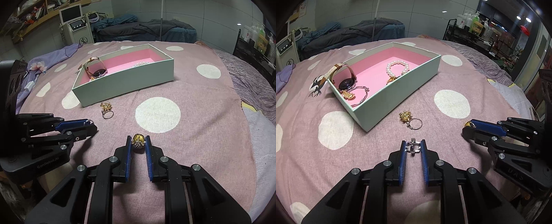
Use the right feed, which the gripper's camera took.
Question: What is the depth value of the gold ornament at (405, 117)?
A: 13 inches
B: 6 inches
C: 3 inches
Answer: B

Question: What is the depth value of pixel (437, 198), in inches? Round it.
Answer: 4 inches

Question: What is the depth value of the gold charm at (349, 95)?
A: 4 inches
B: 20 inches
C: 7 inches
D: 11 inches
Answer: C

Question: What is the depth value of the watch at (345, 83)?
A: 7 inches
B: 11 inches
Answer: A

